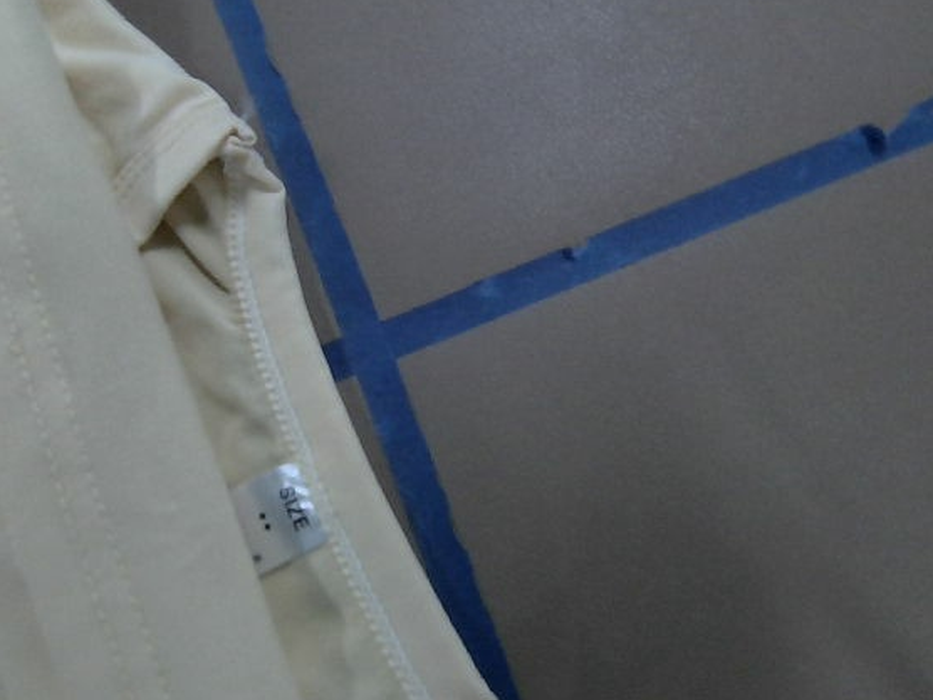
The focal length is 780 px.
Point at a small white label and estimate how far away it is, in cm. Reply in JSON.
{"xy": [279, 517], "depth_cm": 17.6}
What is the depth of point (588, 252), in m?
0.18
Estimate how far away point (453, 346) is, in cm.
18.4
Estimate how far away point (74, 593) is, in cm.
15.9
